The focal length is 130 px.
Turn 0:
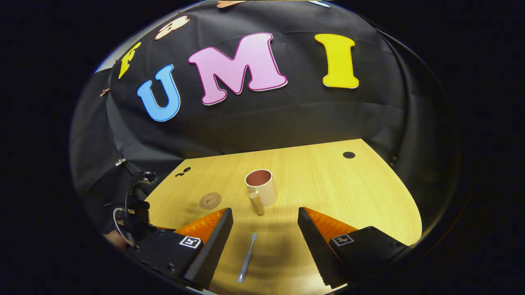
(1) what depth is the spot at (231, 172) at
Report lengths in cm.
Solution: 54.5
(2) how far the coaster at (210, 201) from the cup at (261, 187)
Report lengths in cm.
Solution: 22.9
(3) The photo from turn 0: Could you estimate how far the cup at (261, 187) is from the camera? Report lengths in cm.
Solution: 29.9
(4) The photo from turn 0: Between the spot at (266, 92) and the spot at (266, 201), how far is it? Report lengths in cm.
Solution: 43.3
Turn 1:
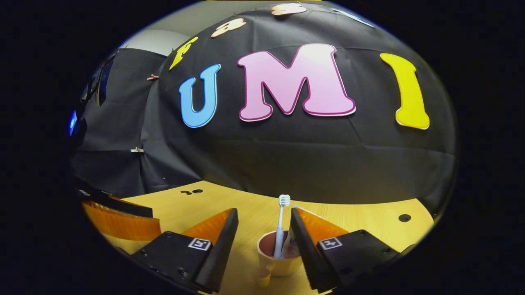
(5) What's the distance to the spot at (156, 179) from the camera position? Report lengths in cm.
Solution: 67.4
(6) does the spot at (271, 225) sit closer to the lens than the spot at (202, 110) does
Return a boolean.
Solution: True
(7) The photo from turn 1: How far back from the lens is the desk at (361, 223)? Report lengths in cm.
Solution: 21.6
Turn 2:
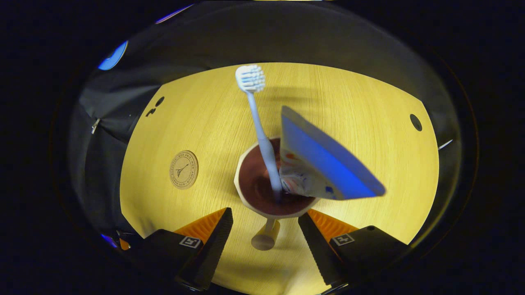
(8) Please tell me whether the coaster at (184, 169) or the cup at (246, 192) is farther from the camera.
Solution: coaster
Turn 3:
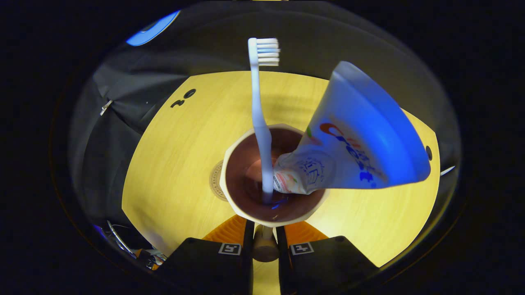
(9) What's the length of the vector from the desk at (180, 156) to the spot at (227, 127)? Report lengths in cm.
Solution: 14.5
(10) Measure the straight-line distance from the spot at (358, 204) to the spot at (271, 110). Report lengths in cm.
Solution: 28.5
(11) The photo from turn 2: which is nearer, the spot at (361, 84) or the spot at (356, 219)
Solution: spot at (356, 219)
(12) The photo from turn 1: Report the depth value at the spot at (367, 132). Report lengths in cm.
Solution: 27.3
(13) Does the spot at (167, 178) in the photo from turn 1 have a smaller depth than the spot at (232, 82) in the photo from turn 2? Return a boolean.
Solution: False
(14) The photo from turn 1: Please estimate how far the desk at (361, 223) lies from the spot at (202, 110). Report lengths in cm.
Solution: 71.2
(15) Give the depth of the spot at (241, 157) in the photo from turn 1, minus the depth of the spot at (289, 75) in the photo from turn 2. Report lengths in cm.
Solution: 22.7
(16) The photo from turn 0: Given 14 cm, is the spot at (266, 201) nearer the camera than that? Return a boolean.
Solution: False
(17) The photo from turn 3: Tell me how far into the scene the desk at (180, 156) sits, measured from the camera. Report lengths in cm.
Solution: 28.1
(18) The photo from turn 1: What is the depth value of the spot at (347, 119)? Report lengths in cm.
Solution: 29.3
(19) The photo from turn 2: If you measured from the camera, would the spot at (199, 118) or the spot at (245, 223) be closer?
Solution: spot at (245, 223)
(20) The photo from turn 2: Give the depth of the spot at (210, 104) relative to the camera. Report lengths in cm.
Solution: 28.2
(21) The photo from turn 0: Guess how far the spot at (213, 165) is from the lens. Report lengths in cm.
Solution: 64.6
